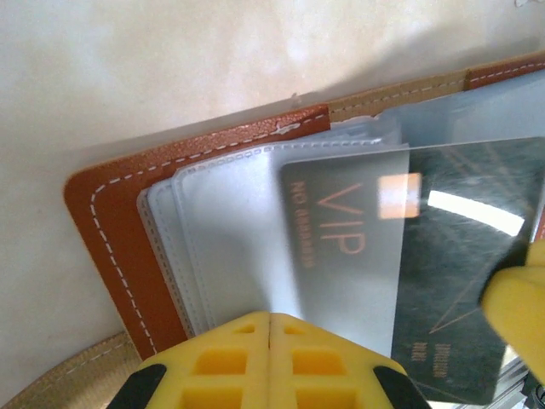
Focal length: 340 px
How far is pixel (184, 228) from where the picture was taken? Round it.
It's about 3in away.
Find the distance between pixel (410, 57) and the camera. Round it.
Its depth is about 3in.
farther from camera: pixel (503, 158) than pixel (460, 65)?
No.
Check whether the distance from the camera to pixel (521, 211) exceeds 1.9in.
Yes.
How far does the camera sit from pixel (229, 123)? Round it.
Maybe 3in.
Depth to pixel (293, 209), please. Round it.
Looks like 3in.
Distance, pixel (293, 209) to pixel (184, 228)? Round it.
Roughly 1in.
